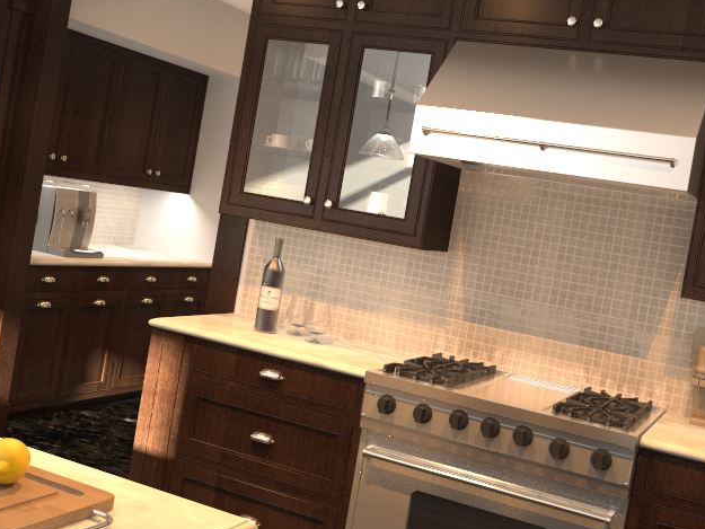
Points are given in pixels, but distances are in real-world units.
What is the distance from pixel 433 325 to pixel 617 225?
0.82 meters

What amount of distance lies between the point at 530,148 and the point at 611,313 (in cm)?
83

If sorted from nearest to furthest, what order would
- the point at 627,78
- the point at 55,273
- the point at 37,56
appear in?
the point at 627,78 < the point at 37,56 < the point at 55,273

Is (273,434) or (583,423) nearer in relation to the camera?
(583,423)

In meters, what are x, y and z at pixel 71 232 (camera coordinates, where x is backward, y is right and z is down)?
(-5.69, -1.61, -0.18)

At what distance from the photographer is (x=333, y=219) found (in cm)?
386

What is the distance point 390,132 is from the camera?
3.78 m

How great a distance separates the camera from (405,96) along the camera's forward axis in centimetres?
375

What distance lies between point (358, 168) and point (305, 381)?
85 centimetres

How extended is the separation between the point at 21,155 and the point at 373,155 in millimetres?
2035

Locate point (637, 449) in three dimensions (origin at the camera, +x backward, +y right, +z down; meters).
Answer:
(-3.09, 0.88, 0.57)

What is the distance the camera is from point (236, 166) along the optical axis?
13.3 feet

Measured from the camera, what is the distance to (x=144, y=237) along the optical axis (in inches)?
276

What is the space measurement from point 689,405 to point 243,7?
3977 mm

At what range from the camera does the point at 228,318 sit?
4153 mm

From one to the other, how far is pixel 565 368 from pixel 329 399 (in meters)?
0.93

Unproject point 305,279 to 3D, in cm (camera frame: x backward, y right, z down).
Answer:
(-425, -20, 6)

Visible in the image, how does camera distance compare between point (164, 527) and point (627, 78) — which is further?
point (627, 78)

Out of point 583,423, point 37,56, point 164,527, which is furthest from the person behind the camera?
point 37,56

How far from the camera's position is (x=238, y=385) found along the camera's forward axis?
12.1 feet

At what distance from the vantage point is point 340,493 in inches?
138

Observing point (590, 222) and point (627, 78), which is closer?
point (627, 78)

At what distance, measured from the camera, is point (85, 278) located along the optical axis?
558cm
